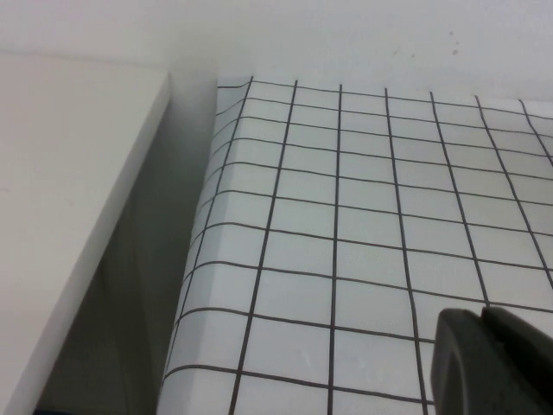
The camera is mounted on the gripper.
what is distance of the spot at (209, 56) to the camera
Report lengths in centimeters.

52.1

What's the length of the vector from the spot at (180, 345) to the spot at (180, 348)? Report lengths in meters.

0.003

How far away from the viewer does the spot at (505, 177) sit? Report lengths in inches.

16.8

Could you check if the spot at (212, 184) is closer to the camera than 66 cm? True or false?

True

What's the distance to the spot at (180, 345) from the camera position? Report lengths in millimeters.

288

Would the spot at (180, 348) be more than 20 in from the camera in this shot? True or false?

False

